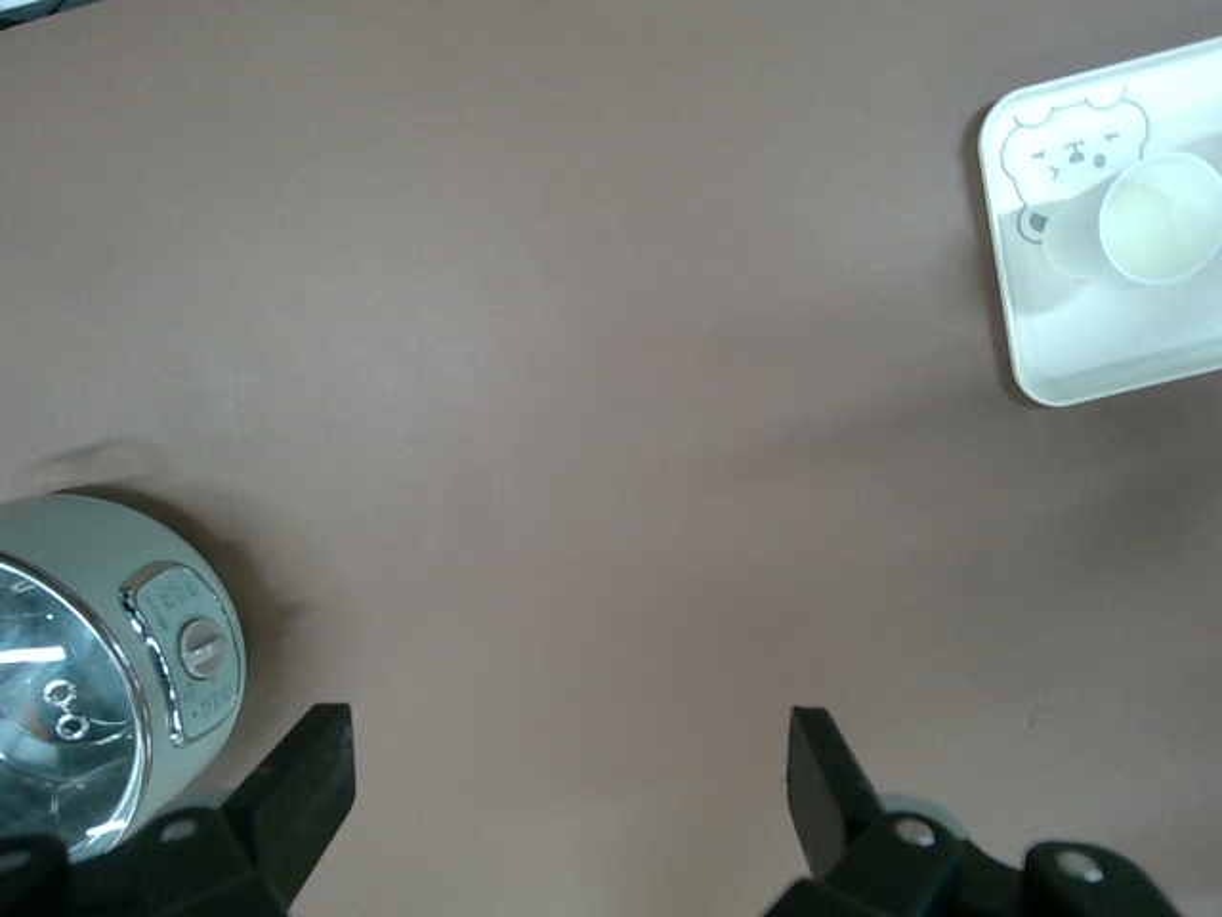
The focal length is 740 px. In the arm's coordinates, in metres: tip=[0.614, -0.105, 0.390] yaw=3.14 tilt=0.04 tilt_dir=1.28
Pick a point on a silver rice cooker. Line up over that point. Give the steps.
Silver rice cooker: pixel (121, 635)
Spot straight below the gripper: (610, 481)
Error right in the image ~ -0.296 m
Error up in the image ~ -0.070 m
Image right, in the arm's axes = (cos(yaw), sin(yaw)) = (cos(3.14), sin(3.14)) = (-1.000, 0.002)
Image up, in the arm's axes = (-sin(yaw), cos(yaw)) = (-0.002, -1.000)
Move = error right * image right + error up * image up = -0.296 * (-1.000, 0.002) + (-0.070) * (-0.002, -1.000) = (0.296, 0.069) m
New position = tip + move = (0.614, -0.105) + (0.296, 0.069) = (0.910, -0.036) m
Distance to move = sqrt(0.296**2 + 0.069**2) = 0.304 m
Lined up before the move (within 0.02 m)? 0.304 >= 0.02, so no
